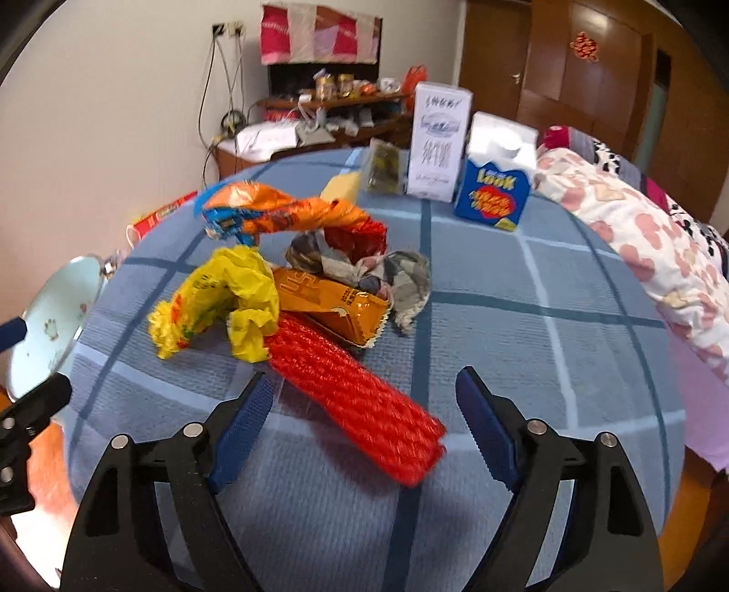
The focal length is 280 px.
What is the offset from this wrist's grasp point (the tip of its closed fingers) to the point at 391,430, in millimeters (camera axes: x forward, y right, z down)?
(-26, 11, 16)

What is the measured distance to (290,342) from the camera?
127mm

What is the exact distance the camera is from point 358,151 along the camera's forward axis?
37.4cm

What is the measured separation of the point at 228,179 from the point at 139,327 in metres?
0.234

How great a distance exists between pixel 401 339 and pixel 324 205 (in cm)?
9.5

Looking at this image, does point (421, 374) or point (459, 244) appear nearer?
point (421, 374)

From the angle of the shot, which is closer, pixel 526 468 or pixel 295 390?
pixel 526 468

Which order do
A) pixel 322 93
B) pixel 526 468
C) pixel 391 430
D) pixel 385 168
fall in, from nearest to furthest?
pixel 526 468, pixel 391 430, pixel 385 168, pixel 322 93

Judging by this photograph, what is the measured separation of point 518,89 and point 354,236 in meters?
3.750

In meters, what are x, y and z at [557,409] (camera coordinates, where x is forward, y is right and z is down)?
(0.136, 0.125, 0.070)

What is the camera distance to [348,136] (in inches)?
48.26

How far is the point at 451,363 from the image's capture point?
0.536 feet

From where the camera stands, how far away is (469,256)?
232mm

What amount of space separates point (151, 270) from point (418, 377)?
23.9 cm

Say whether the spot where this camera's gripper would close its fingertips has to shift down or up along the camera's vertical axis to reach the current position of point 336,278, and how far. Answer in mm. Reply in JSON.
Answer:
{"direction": "up", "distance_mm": 49}

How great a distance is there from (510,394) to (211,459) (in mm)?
159

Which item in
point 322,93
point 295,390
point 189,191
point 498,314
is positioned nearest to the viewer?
point 295,390

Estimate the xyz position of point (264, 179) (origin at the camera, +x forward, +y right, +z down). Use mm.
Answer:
(311, -119, -147)

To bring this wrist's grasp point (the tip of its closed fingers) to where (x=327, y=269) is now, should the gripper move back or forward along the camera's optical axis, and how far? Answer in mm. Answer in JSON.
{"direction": "forward", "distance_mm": 34}

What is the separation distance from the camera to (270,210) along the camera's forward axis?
5.56 inches

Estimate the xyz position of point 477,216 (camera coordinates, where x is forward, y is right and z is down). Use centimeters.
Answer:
(26.9, 12.3, -8.7)

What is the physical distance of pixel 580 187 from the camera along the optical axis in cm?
50.9

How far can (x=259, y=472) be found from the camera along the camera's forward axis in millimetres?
116

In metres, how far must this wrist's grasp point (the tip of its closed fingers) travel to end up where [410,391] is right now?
0.038

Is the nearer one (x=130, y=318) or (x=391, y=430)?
(x=391, y=430)

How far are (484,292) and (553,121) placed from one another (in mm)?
3199

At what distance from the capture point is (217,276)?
119 mm
